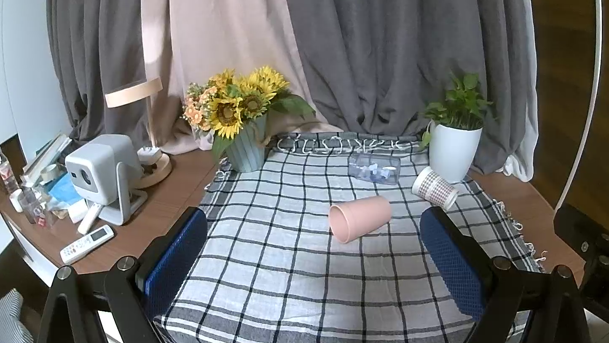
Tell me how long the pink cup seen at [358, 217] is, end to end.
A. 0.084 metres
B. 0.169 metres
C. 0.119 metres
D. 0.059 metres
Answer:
C
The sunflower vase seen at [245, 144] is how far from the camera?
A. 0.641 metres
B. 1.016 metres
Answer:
A
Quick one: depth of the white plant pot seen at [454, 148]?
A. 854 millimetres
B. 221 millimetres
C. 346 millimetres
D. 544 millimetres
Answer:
D
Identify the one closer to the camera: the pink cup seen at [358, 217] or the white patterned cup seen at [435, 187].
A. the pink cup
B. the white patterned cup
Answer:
A
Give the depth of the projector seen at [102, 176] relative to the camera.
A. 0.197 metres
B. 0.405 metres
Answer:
B
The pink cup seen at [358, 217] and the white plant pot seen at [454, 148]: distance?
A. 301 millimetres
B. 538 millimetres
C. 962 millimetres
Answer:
A
